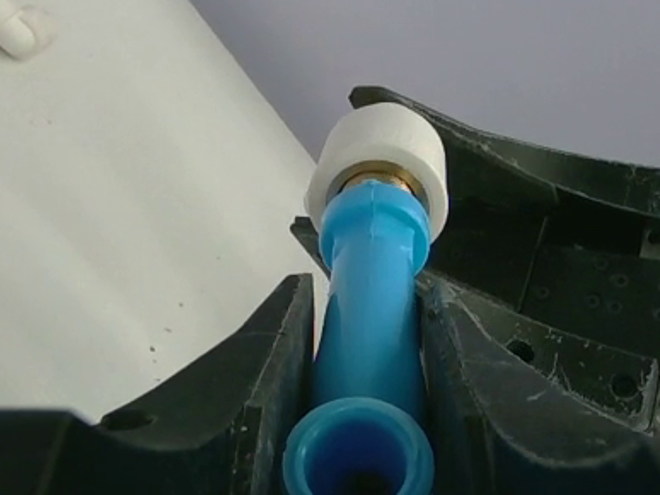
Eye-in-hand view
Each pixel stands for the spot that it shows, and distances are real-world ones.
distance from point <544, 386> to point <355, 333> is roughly 4 cm
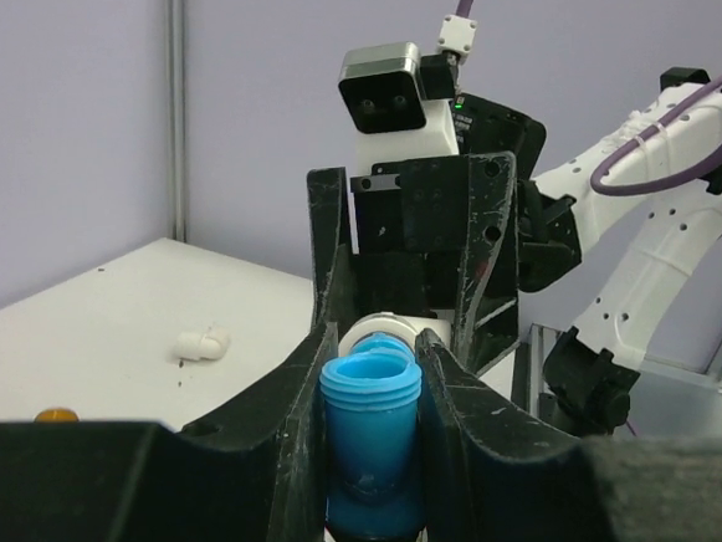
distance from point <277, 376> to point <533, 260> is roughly 28 cm
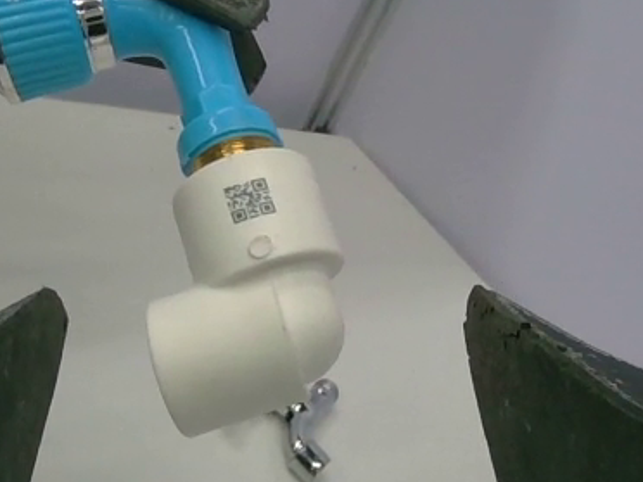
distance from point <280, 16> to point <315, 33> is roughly 6 cm
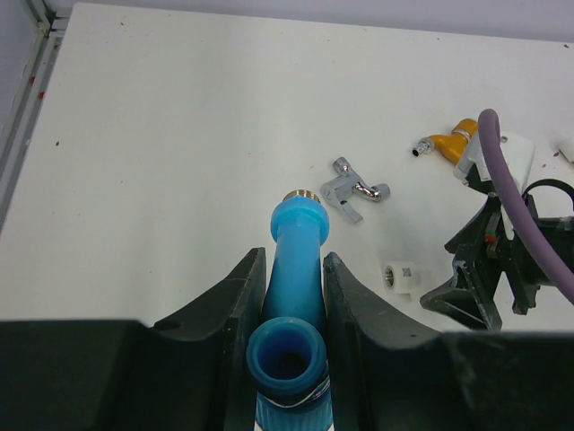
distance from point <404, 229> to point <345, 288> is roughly 39 cm
